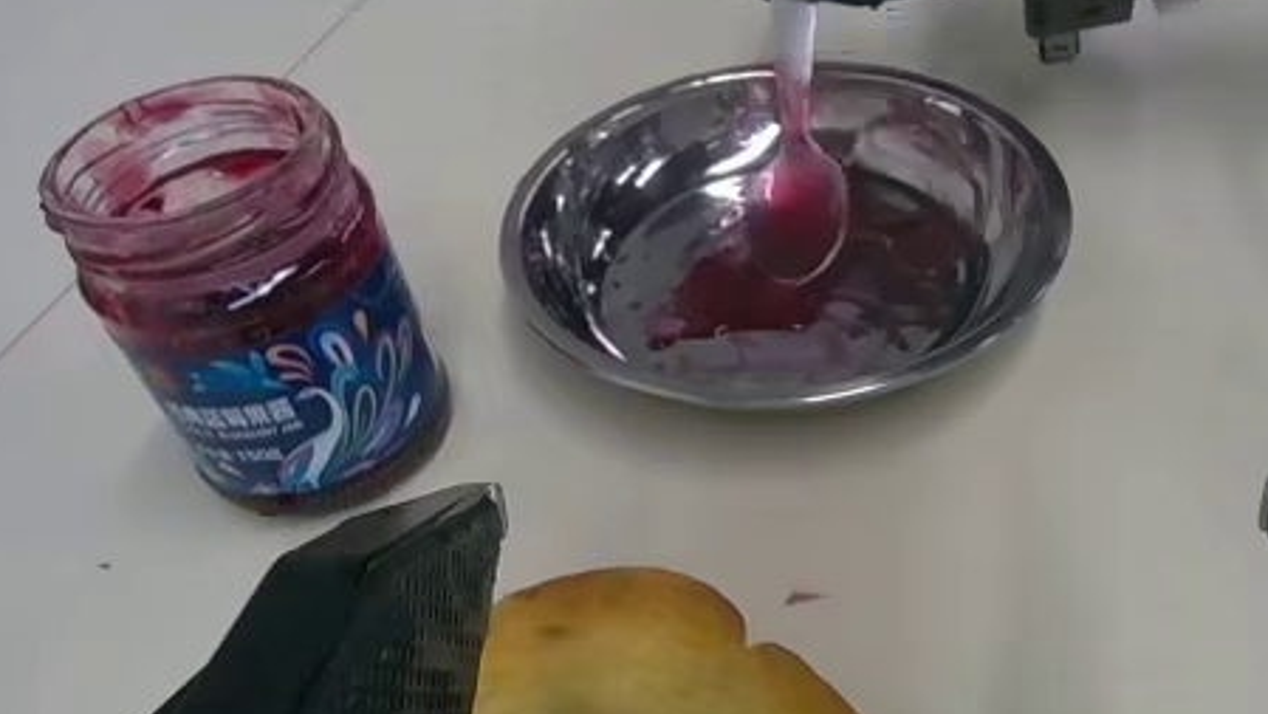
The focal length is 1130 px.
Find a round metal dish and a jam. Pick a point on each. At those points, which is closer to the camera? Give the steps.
Round metal dish: pixel (622, 210), depth ≈ 30.3 cm
Jam: pixel (210, 204), depth ≈ 19.4 cm
Compare the depths: 19.4 < 30.3
Closer: jam
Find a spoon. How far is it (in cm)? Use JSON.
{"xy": [800, 190], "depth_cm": 28.2}
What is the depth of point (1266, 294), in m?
0.280
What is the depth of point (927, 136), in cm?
30.7
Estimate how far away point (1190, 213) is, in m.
0.304
